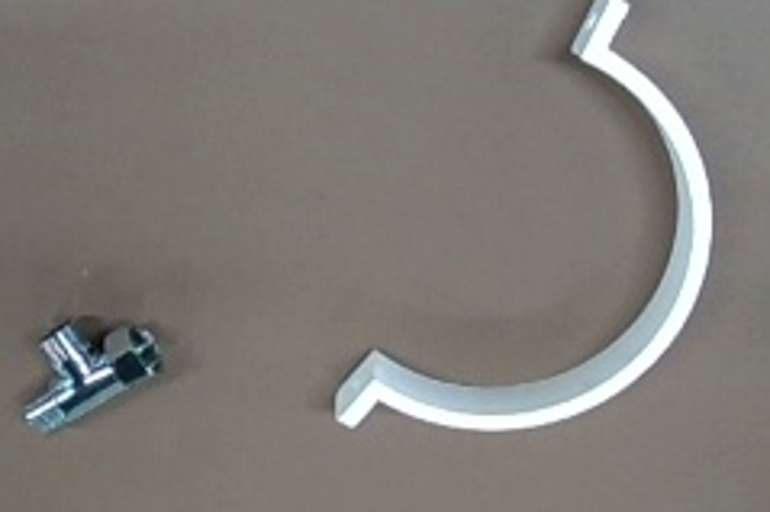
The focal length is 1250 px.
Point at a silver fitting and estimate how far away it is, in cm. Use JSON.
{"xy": [88, 378], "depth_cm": 50.0}
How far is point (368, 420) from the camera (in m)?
0.514
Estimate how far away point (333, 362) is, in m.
0.509
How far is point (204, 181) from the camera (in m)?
0.495
